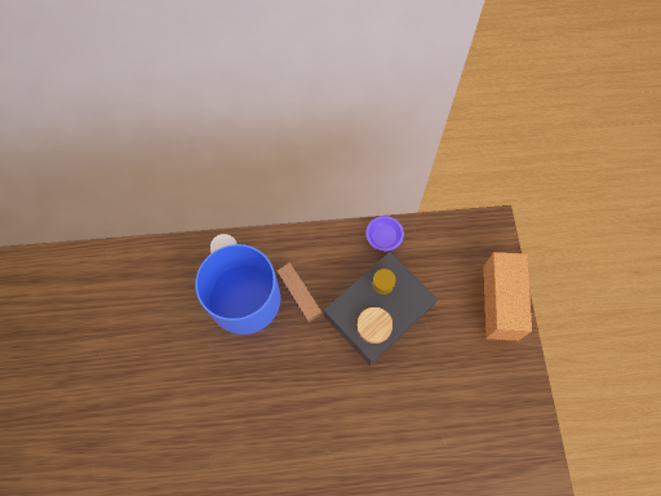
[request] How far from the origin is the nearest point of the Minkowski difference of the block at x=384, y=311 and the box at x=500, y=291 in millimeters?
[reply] 74 millimetres
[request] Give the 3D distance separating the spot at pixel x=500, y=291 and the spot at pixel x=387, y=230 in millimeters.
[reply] 193 millimetres
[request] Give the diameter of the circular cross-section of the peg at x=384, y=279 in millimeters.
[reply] 31 millimetres
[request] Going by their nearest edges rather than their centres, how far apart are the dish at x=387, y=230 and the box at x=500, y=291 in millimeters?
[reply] 126 millimetres
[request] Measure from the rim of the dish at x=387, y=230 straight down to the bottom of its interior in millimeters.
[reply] 10 millimetres
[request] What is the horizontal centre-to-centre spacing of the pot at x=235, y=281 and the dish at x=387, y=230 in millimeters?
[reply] 231 millimetres
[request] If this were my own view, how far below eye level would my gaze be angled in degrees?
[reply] 69 deg
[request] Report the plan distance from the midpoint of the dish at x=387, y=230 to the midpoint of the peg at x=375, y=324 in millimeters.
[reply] 150 millimetres
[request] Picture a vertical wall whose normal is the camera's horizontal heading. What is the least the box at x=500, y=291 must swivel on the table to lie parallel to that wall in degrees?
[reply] 87 deg
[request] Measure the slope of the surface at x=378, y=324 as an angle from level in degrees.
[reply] 0 deg
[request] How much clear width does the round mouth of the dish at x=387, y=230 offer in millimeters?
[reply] 49 millimetres
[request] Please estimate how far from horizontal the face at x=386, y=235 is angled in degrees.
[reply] 0 deg
